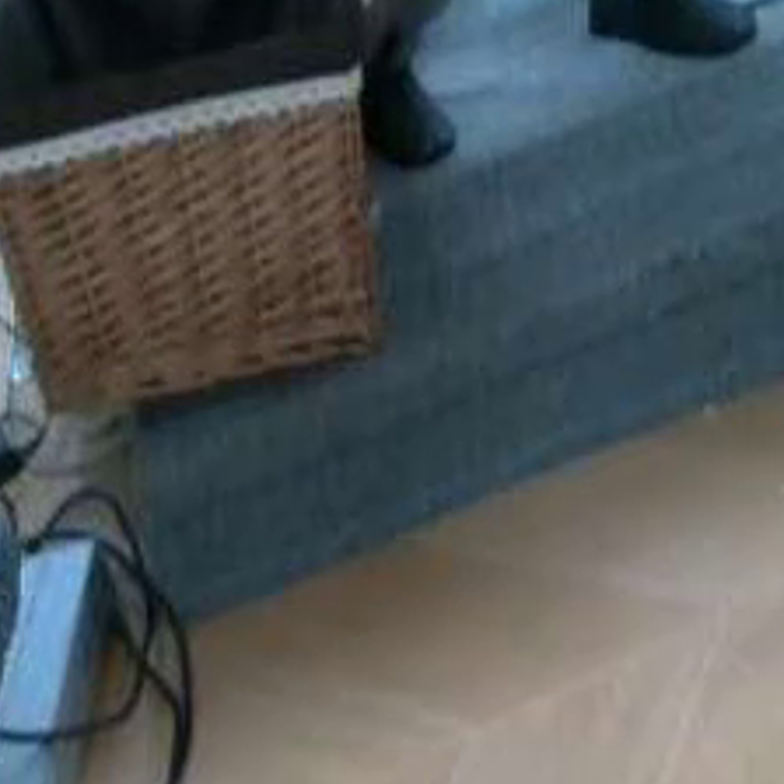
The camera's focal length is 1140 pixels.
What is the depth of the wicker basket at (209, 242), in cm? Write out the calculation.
Actual size ≈ 28.6 cm
Edge pixels: (12, 286), (367, 207)
Size in pixels = √((367 - 12)² + (286 - 207)²) = 364 px
Distance = focal length · actual size / size in pixels = 1140 · 28.6 / 364 = 89.6 cm
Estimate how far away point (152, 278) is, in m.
0.907
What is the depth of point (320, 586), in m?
0.968
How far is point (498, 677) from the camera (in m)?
0.853
